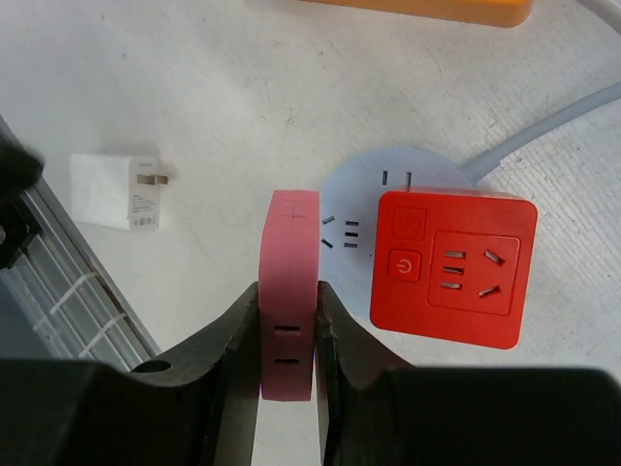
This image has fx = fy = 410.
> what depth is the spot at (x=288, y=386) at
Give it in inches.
4.9 in
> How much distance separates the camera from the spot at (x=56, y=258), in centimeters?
36.8 cm
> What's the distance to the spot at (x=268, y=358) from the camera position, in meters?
0.120 m
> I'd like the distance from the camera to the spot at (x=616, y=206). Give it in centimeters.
21.3 cm
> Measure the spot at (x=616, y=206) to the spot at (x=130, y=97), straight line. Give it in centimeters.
32.3 cm
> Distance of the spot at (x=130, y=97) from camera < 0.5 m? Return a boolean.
true
